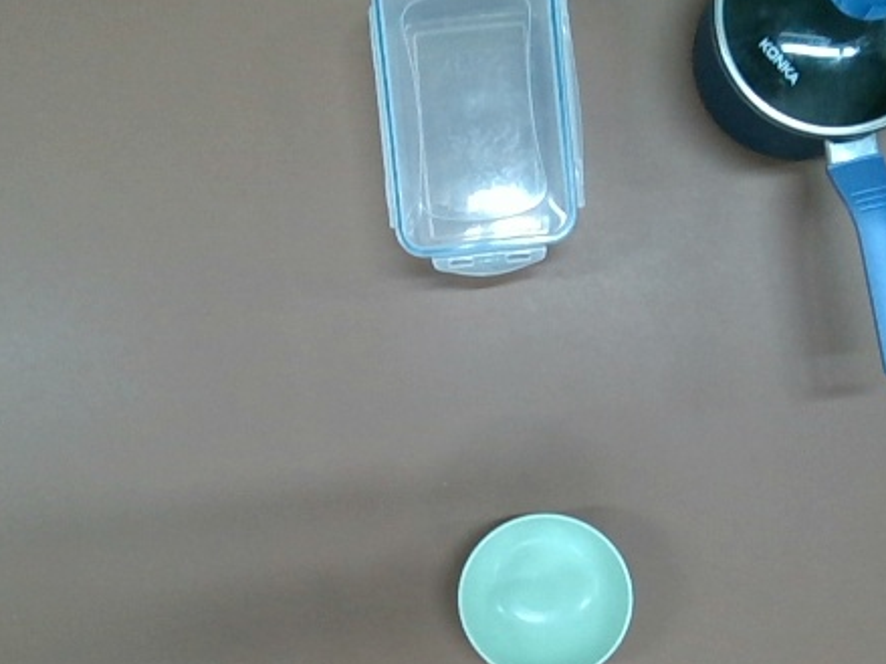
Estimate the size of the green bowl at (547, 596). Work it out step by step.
True size ~ 13.5 cm
Edges: (485, 537), (606, 659)
Size in the image = sqrt((606 - 485)**2 + (659 - 537)**2) = 172 px
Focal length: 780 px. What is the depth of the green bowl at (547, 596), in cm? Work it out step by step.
Distance = focal length * true size / size in the image = 780 * 13.5 / 172 = 61.2 cm
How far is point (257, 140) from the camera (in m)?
0.63
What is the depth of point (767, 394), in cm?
62.9
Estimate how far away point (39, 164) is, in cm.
63.5
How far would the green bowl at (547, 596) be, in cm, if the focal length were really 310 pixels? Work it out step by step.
Distance = focal length * true size / size in the image = 310 * 13.5 / 172 = 24.3 cm
